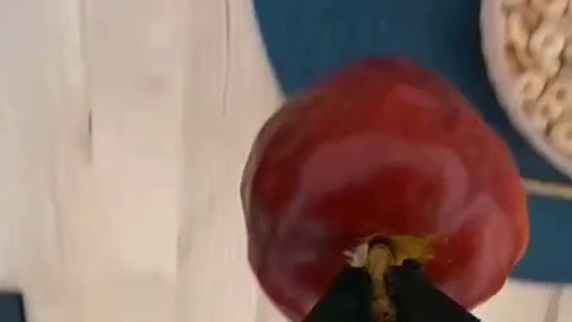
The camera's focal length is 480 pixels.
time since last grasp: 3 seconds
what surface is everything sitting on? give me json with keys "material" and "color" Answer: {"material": "wood", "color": "whitish"}
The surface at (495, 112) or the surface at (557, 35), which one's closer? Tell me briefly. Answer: The surface at (557, 35), it seems.
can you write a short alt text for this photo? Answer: a shiny red fruit close up at the gripper, with a bowl of ring-shaped cereal off to the side.
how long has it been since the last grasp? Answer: it's been 3 seconds since the last grasp.
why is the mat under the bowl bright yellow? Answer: it isn't, the mat is blue
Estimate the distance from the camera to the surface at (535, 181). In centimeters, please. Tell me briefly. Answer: Approximately 25.9 cm.
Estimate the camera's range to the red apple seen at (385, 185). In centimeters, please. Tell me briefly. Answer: About 10.3 cm.
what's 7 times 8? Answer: it's 56
